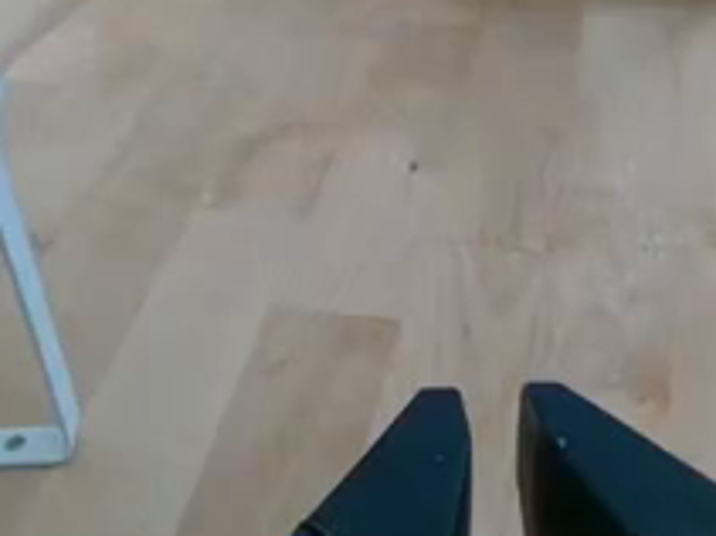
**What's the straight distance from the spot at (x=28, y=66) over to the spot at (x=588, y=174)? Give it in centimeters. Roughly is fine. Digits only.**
28

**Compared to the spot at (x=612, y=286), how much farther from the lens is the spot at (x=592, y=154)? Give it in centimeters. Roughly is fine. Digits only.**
6

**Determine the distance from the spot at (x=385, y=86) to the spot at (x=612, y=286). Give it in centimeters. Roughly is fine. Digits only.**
17

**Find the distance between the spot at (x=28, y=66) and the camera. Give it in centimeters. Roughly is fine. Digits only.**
55

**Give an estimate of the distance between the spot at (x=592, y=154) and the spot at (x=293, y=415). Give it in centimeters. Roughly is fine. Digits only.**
18

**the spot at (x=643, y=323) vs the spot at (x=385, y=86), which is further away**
spot at (x=385, y=86)

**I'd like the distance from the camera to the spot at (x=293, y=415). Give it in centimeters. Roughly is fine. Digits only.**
36

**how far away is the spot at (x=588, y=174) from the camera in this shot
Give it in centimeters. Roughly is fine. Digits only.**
45

